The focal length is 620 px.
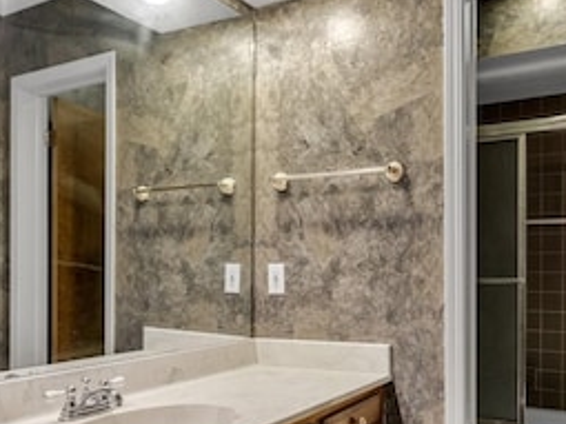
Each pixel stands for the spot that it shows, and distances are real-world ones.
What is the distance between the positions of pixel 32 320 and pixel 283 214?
1040mm

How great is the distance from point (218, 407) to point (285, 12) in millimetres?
1518

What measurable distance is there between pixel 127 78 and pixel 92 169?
0.34 m

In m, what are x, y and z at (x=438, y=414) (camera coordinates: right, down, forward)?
(0.51, 0.67, 1.99)

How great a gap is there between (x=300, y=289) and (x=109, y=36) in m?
1.05

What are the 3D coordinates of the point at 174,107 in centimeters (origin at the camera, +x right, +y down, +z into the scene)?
(-38, -35, 220)

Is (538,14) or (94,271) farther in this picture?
(538,14)

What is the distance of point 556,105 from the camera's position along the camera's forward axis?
12.0 feet

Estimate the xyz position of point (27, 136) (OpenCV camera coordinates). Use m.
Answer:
(-0.64, -0.18, 1.57)

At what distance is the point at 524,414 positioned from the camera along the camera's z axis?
3.64m

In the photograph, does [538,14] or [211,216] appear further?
[538,14]

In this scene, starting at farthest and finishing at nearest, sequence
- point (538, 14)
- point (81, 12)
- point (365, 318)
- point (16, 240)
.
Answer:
point (538, 14), point (365, 318), point (81, 12), point (16, 240)

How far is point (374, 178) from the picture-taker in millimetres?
2172

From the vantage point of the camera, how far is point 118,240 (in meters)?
1.93

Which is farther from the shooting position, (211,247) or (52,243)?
(211,247)

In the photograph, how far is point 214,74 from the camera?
2.34m

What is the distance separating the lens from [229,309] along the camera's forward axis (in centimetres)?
228

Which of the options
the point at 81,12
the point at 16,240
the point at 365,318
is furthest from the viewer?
the point at 365,318

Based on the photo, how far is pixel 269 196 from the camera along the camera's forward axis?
7.77 ft

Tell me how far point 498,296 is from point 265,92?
2.03 m

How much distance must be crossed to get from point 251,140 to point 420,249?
2.58 feet

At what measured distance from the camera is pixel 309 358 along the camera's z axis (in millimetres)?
2195

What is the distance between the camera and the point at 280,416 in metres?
1.42
